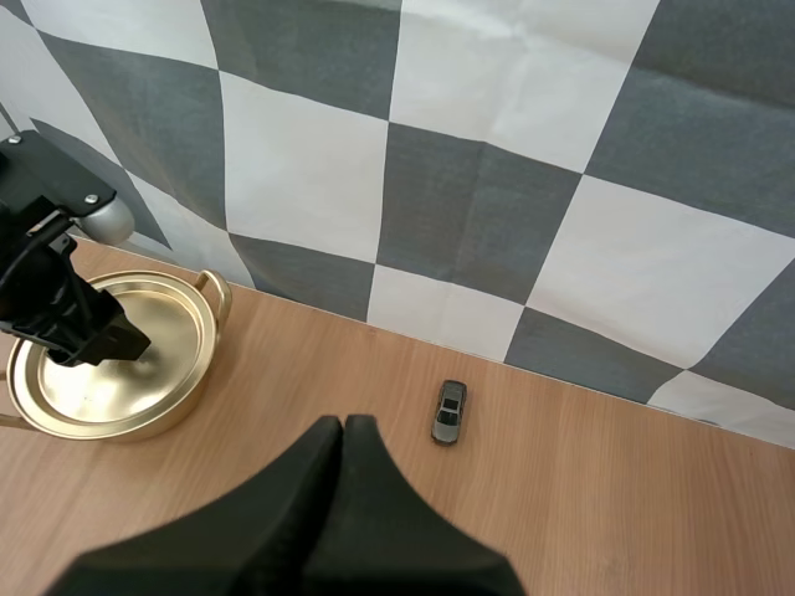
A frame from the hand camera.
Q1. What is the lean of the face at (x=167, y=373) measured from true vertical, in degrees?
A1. 86 deg

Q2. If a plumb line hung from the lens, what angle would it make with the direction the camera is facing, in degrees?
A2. 35 deg

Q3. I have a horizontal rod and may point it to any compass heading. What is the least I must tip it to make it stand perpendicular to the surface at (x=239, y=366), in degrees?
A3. 90 deg

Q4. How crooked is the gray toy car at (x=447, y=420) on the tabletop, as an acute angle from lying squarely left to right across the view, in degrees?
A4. 77 deg

